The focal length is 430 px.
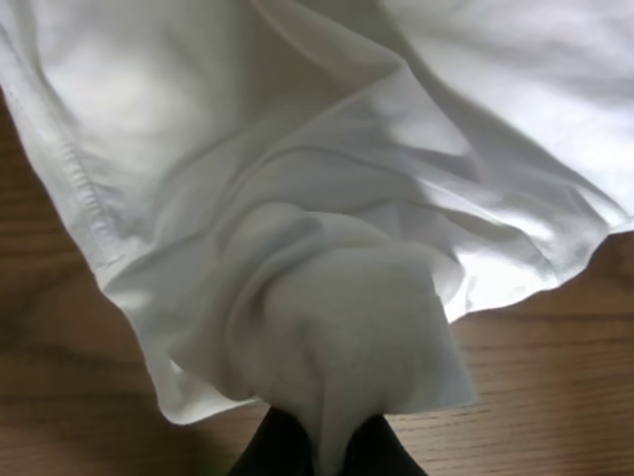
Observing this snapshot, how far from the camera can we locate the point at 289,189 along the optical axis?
187 mm

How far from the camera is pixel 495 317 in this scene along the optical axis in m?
0.213

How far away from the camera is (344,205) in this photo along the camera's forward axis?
0.623ft

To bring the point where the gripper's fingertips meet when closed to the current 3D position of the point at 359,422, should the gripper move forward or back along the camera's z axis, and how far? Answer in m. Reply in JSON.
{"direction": "back", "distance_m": 0.028}

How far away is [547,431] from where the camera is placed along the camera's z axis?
9.31 inches

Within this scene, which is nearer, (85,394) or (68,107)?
(68,107)

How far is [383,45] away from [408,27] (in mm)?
12

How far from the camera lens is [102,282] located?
0.196m

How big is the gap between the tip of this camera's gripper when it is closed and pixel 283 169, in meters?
0.111

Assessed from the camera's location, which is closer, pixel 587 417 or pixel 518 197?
pixel 518 197

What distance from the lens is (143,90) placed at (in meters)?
0.176

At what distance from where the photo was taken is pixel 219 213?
19.0cm

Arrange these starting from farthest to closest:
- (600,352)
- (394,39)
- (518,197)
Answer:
(600,352) → (518,197) → (394,39)

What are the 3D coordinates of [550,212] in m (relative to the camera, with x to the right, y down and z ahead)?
(0.107, -0.012, 0.194)

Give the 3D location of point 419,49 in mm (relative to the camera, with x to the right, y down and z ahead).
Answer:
(42, -77, 173)

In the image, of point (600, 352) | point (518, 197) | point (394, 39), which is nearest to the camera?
point (394, 39)

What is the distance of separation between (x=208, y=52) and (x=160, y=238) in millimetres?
82

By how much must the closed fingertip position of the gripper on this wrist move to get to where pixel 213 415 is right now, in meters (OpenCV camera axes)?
(-0.057, 0.062, 0.137)

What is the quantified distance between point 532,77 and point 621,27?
0.128 feet

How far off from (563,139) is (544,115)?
0.55 inches

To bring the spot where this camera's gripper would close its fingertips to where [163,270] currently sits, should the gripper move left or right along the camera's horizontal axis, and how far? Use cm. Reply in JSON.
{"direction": "left", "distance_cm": 7.0}

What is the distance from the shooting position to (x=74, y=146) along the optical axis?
18.2 cm

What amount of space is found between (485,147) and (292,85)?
8.7 cm

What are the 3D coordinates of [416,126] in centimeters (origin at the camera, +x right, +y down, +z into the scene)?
(4.2, -4.7, 18.1)

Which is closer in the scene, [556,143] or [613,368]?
[556,143]

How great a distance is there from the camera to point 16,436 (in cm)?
23.5

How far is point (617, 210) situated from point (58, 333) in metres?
0.275
